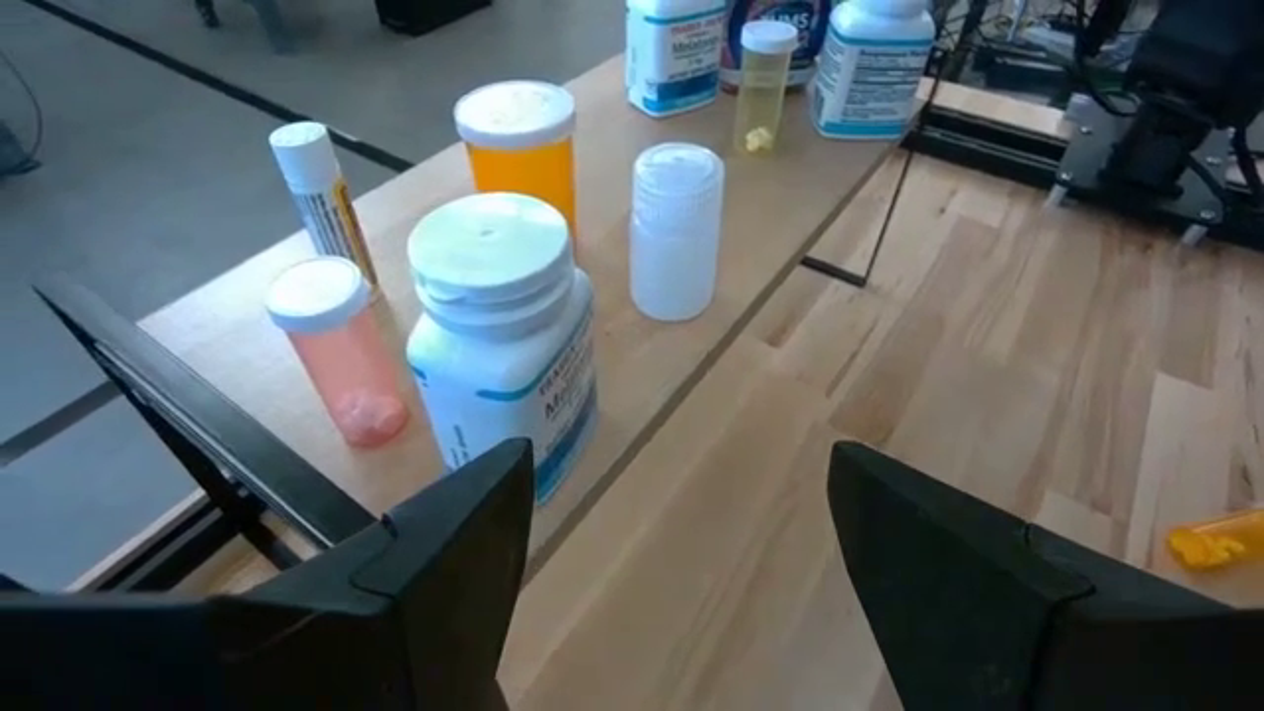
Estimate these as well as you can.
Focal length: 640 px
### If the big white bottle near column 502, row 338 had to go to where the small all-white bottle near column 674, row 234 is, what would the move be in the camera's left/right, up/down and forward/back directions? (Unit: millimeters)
46 millimetres right / 40 millimetres up / 74 millimetres forward

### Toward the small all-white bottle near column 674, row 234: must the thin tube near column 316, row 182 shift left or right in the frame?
right

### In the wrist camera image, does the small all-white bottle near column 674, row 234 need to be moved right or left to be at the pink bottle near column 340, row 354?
left

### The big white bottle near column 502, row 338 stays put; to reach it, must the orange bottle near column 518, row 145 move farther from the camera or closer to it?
closer

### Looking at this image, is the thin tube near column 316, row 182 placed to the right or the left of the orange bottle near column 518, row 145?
left

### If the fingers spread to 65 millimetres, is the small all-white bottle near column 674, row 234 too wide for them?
no

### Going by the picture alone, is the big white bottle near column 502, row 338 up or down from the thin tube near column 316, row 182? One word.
down

